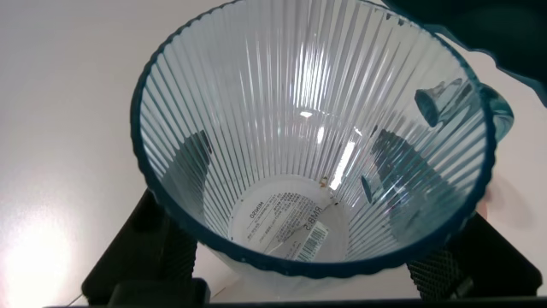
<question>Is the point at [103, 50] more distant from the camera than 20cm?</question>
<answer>yep</answer>
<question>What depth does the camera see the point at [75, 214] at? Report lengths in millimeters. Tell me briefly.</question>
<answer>Measured from the camera, the point at [75, 214] is 352mm away.</answer>
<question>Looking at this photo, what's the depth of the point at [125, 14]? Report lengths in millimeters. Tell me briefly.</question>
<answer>The distance from the camera to the point at [125, 14] is 344mm.</answer>
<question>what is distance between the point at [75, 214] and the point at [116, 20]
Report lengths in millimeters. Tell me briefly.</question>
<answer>The point at [116, 20] lies at a distance from the point at [75, 214] of about 253mm.</answer>
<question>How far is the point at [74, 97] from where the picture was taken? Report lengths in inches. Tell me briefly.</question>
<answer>The distance from the camera to the point at [74, 97] is 13.9in.</answer>
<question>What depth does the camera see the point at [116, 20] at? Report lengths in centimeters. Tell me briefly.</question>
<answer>In camera coordinates, the point at [116, 20] has a depth of 34.5cm.</answer>
